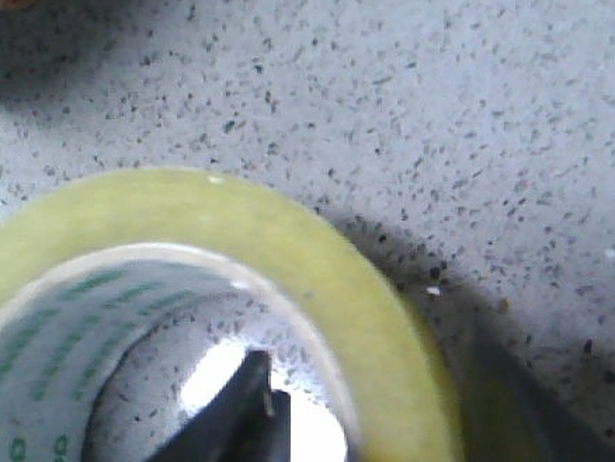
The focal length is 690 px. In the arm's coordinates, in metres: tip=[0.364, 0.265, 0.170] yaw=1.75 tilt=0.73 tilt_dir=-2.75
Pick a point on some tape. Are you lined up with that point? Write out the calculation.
Tape: pixel (399, 351)
Spot straight below the gripper: (377, 396)
Offset right in the picture ≈ 0.004 m
Offset up in the picture ≈ 0.007 m
Picture right, in the arm's axes = (cos(yaw), sin(yaw)) = (cos(1.75), sin(1.75)) = (-0.178, 0.984)
Picture up, in the arm's axes = (-sin(yaw), cos(yaw)) = (-0.984, -0.178)
Move = offset right × picture right + offset up × picture up = 0.004 × (-0.178, 0.984) + 0.007 × (-0.984, -0.178) = (-0.008, 0.003) m
New position = tip + move = (0.364, 0.265) + (-0.008, 0.003) = (0.356, 0.268) m
Length of the move = √((-0.008)² + 0.003²) = 0.009 m
Lined up (within 0.02 m)? 0.009 < 0.02, so yes
